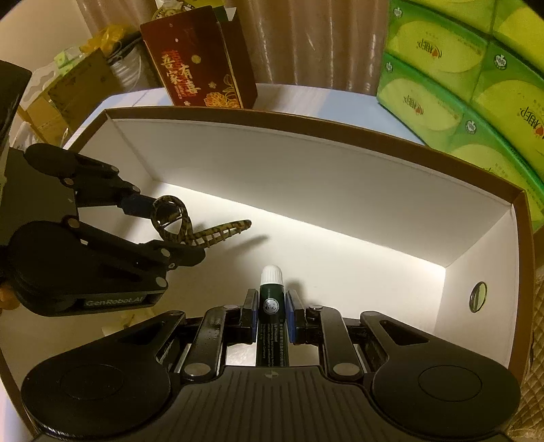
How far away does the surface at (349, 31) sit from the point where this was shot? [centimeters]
81.3
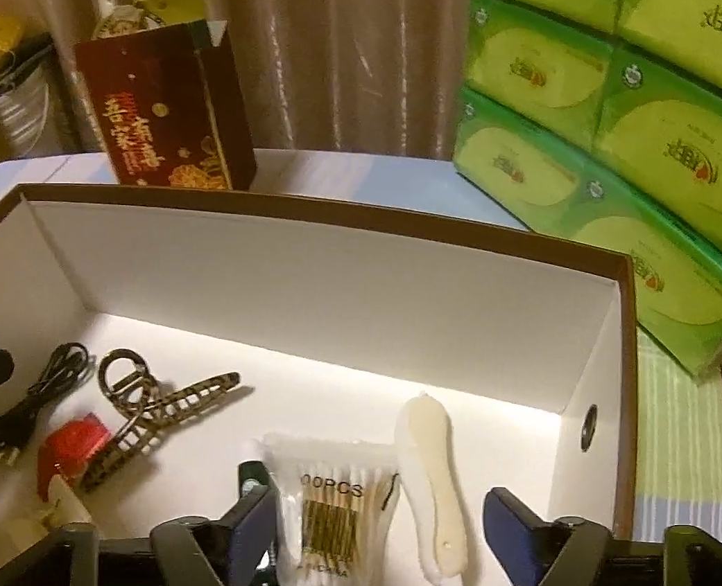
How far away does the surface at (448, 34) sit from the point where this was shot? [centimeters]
115.0
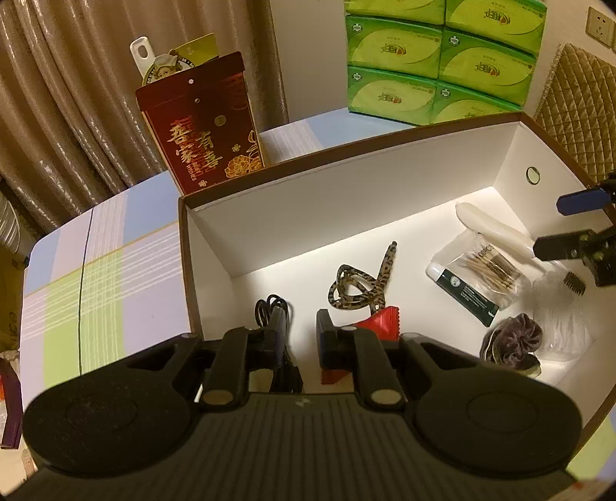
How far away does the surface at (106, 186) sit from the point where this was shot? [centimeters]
110.6
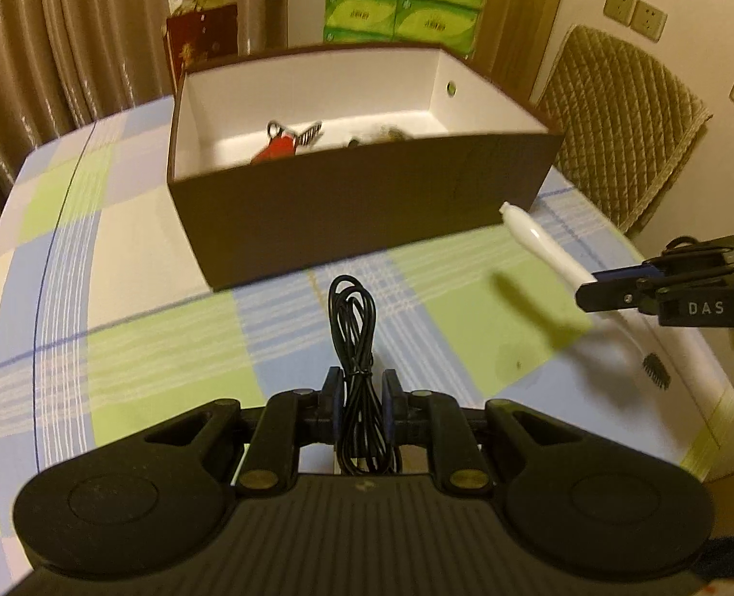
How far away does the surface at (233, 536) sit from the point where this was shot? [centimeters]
4.5
